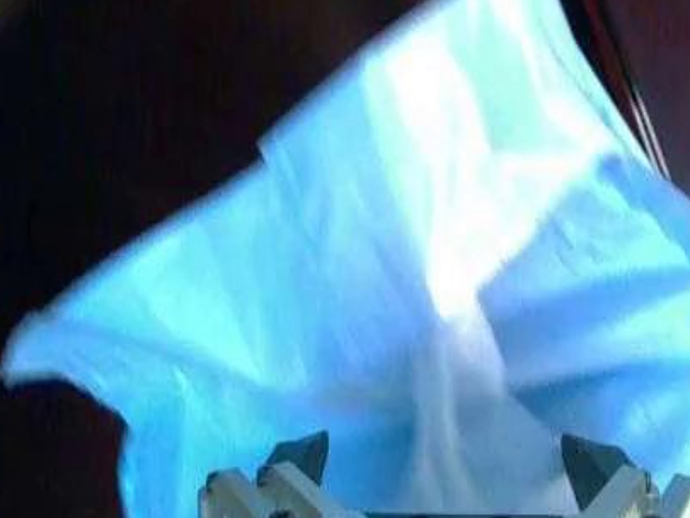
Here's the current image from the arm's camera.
### How far apart are pixel x=12, y=111 and pixel x=670, y=389 in real space, point to point? In centimeters, please. Roughly is fine. Return JSON.
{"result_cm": 50}

### Range to pixel x=149, y=450? In centimeters, please. Roughly is fine. Return JSON.
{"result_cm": 36}

### How far is pixel x=672, y=72 from where the picture was taken? In centimeters, please. Roughly is fine. Return JSON.
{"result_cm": 27}

### Which has more distance from the camera: pixel x=12, y=111 or pixel x=544, y=387? Return JSON.
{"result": "pixel x=12, y=111"}

### Measure how much further back pixel x=99, y=437 is relative to pixel x=483, y=396. In centimeters, please. Roughly is fine. Return JSON.
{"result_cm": 20}

